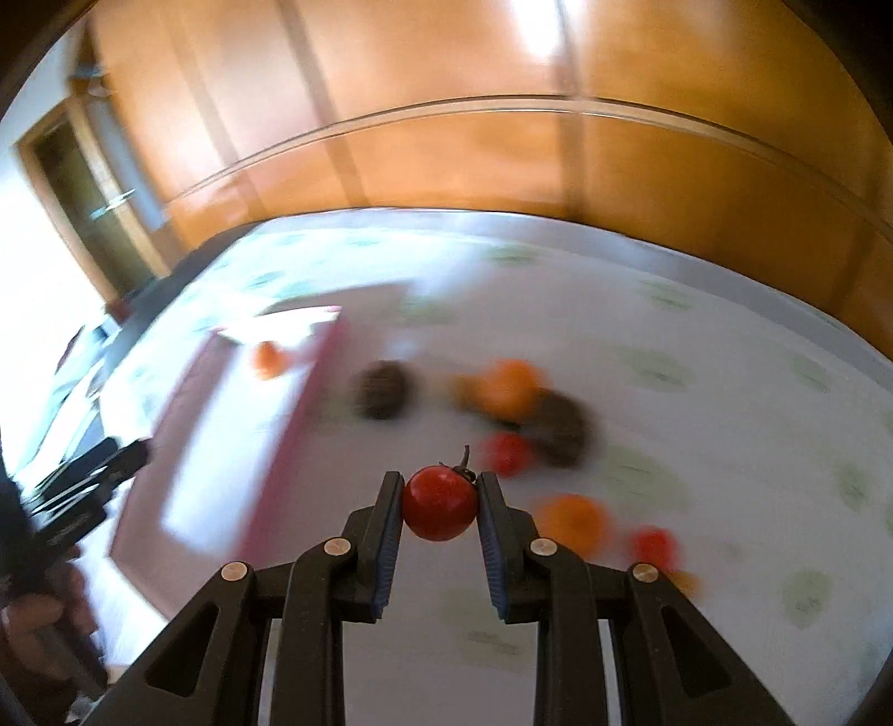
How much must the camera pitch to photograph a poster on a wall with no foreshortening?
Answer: 48°.
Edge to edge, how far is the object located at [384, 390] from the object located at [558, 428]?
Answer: 81mm.
